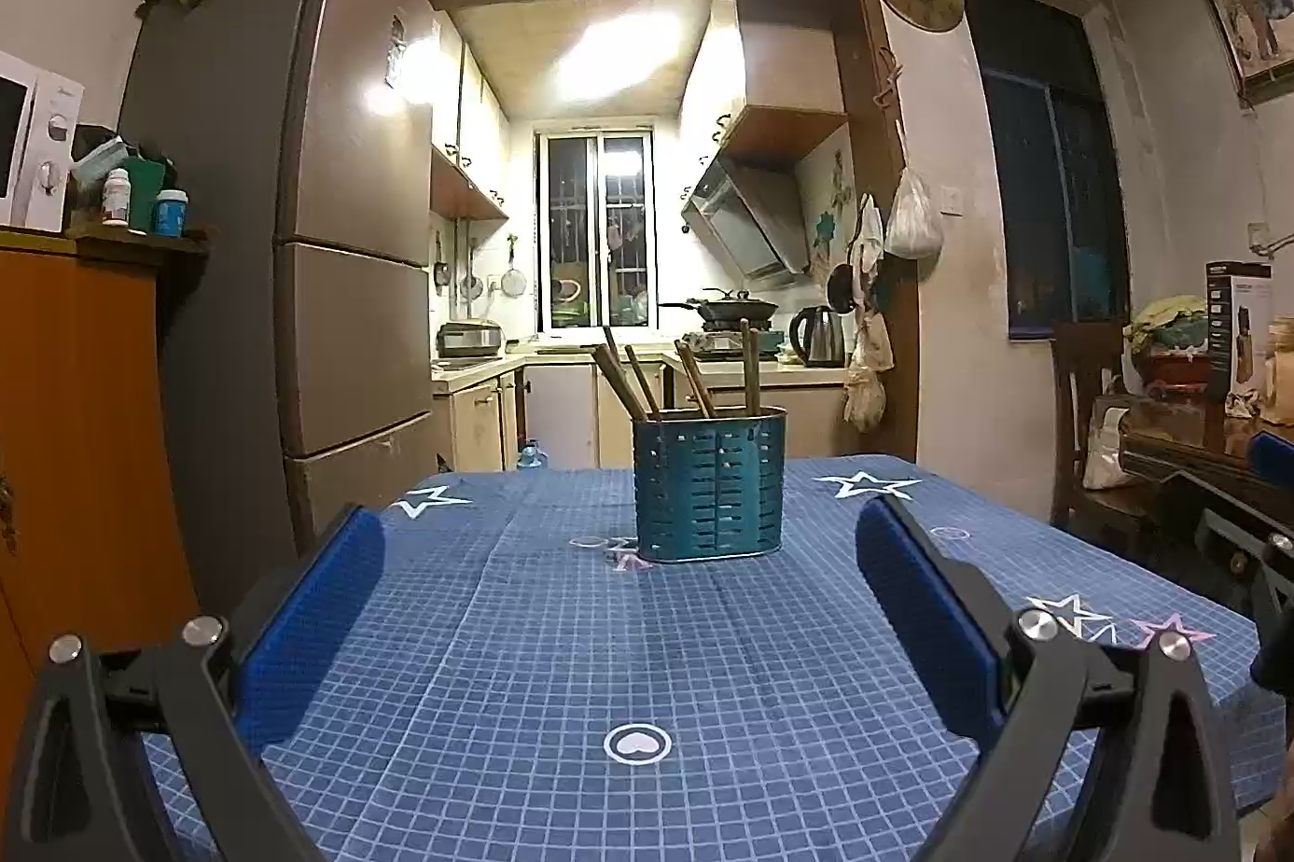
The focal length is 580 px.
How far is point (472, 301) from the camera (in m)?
3.555
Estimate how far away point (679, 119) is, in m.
3.535
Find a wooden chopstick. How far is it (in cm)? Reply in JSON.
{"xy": [610, 368], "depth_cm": 52.0}
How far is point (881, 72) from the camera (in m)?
1.442
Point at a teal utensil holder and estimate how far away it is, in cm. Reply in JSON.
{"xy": [709, 481], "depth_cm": 52.2}
